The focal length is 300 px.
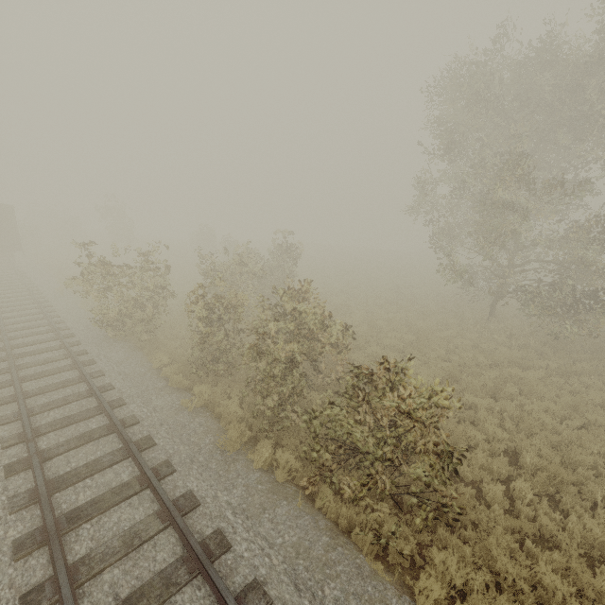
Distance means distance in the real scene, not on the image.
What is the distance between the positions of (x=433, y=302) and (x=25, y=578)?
21563 mm

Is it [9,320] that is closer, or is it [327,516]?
[327,516]

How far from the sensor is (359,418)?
5738mm

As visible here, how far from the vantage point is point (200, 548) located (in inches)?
186

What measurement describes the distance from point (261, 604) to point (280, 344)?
4.92 m

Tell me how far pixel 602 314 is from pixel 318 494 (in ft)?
48.1

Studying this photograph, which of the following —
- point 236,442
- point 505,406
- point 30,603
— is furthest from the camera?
point 505,406

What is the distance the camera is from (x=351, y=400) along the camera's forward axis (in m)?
6.30

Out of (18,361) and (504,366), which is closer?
(18,361)

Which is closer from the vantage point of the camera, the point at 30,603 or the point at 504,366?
the point at 30,603

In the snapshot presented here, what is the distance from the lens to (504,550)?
5141 millimetres

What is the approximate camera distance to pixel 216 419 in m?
8.69

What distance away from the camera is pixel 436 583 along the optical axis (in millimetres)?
4672

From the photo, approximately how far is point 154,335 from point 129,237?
3168 cm

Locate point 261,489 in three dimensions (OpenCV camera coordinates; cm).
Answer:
(-85, 384, 622)

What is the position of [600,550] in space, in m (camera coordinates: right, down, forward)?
(5.75, 4.79, 5.84)

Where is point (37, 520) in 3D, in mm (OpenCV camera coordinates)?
(-4599, 3779, 5246)

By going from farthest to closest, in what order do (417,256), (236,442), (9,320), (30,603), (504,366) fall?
(417,256)
(9,320)
(504,366)
(236,442)
(30,603)

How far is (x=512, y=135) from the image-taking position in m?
12.6

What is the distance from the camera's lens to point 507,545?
5.70m

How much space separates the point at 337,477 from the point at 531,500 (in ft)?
14.2
